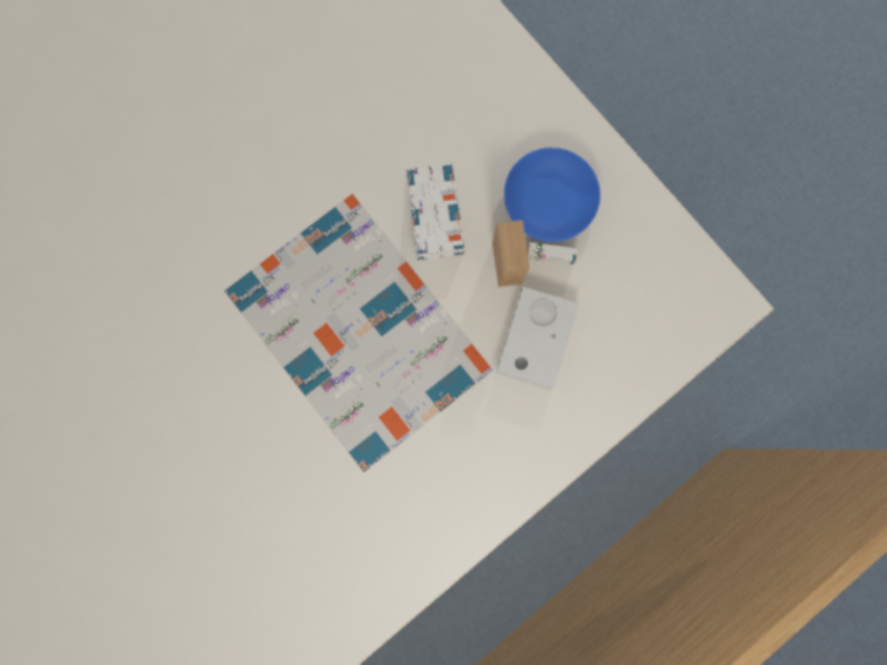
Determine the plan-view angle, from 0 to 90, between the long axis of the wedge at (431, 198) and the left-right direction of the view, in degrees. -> 83
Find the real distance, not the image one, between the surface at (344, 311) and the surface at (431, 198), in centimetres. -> 18.4
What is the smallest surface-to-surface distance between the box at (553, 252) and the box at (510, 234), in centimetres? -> 1.0
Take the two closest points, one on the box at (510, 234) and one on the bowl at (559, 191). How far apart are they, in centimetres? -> 0.9
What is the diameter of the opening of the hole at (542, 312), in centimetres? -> 3.6
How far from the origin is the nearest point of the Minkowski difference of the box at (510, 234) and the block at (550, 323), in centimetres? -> 0.8
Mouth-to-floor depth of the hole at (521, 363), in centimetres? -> 2.1
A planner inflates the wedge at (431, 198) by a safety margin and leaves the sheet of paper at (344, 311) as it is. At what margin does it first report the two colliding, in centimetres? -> 1.2
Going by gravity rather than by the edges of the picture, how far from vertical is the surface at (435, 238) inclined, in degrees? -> 74
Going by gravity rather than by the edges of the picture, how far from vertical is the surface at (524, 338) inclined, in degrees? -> 90
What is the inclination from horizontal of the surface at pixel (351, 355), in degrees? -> 0
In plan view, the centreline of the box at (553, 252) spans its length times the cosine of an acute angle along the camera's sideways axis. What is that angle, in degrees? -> 7
